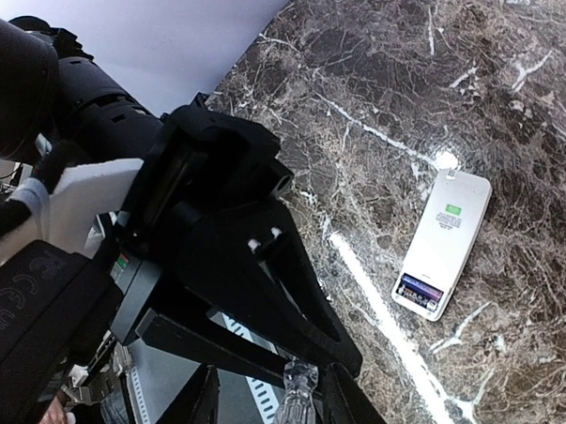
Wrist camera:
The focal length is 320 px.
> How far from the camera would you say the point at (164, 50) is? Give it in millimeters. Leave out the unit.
572
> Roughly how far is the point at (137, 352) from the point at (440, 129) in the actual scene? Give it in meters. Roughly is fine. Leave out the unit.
0.69
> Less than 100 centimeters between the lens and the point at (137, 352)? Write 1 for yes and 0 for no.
1
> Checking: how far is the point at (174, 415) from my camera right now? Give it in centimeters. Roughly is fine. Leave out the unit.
6
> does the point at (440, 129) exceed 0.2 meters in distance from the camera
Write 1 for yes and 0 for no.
1
